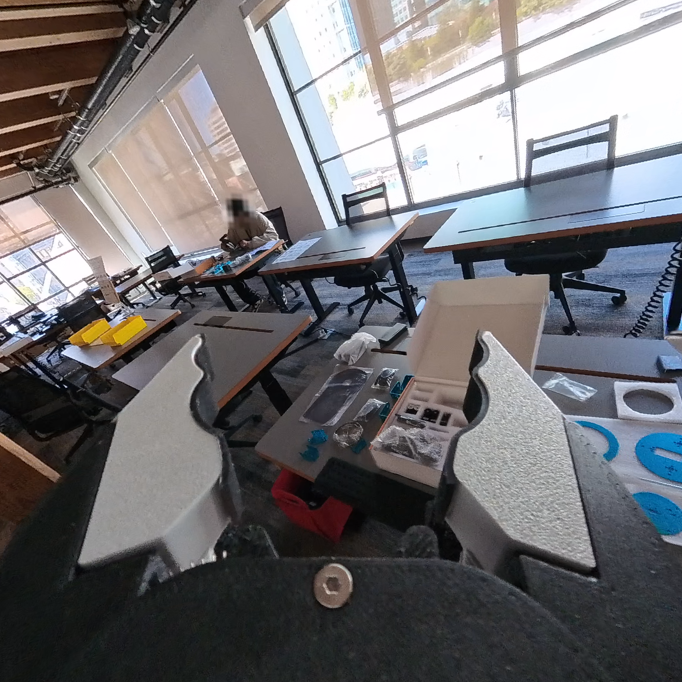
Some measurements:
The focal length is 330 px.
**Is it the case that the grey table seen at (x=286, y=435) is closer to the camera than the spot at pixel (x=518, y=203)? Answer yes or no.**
Yes

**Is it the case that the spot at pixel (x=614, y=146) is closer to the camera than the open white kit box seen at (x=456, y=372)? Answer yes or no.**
No

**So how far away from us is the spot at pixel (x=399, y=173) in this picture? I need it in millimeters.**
4108 millimeters

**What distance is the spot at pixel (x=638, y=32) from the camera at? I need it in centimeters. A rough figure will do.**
251 centimeters

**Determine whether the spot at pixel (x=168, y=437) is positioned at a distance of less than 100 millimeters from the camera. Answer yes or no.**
Yes

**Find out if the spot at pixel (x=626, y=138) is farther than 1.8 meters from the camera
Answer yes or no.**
Yes

